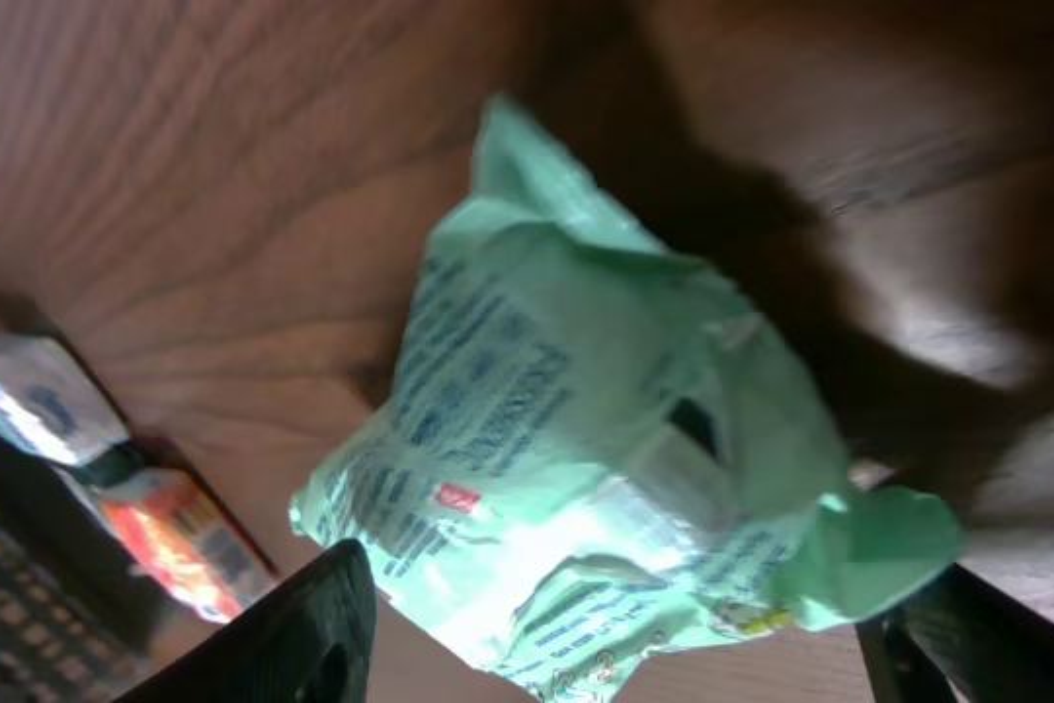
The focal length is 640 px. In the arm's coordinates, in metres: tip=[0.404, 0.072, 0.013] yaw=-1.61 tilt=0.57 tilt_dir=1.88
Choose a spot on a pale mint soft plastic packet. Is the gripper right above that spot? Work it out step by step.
Pale mint soft plastic packet: at (600, 504)
Where the gripper would land: (590, 581)
Error right in the picture ~ 0.008 m
Error up in the picture ~ 0.032 m
Picture right, in the arm's axes = (cos(yaw), sin(yaw)) = (cos(-1.61), sin(-1.61)) = (-0.039, -0.999)
Picture up, in the arm's axes = (-sin(yaw), cos(yaw)) = (0.999, -0.039)
Move = error right * picture right + error up * picture up = 0.008 * (-0.039, -0.999) + 0.032 * (0.999, -0.039) = (0.032, -0.009) m
New position = tip + move = (0.404, 0.072) + (0.032, -0.009) = (0.436, 0.063) m
Distance to move = sqrt(0.032**2 + (-0.009)**2) = 0.033 m
Lined up (within 0.02 m)? 0.033 >= 0.02, so no
